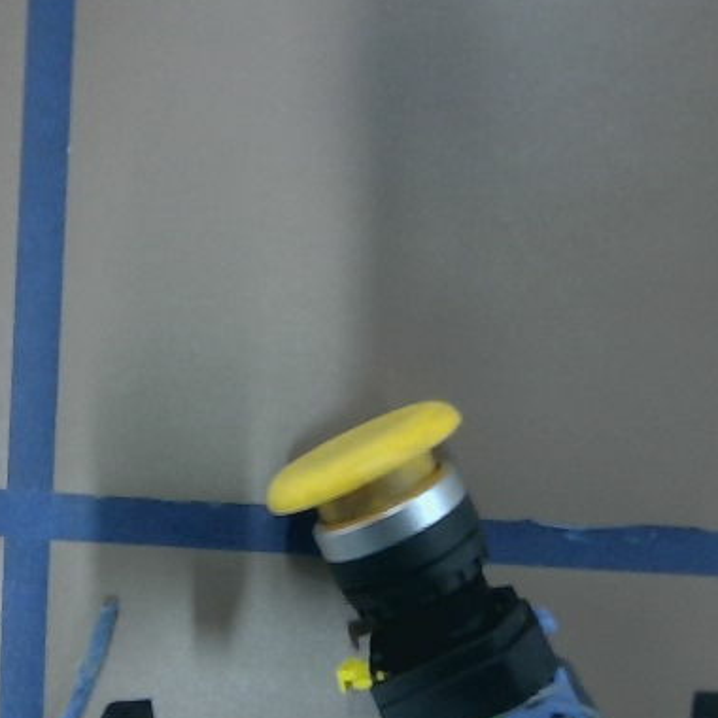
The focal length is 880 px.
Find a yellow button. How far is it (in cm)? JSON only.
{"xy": [403, 435], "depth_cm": 15.5}
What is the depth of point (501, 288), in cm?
18.1
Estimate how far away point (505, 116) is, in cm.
18.0
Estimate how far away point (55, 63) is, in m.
0.183
